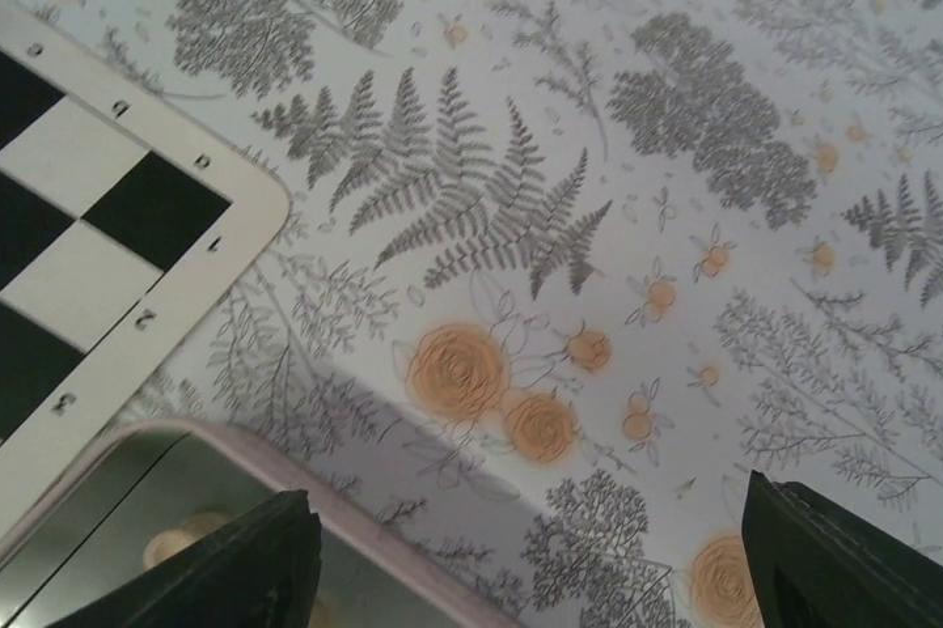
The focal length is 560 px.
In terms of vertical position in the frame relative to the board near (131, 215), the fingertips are further down.
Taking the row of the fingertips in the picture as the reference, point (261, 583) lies below it.
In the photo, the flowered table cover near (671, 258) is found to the right of the gripper.
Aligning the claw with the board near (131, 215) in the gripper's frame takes 159 mm left and 16 mm up.
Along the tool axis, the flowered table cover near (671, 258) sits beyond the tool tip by 180 mm.
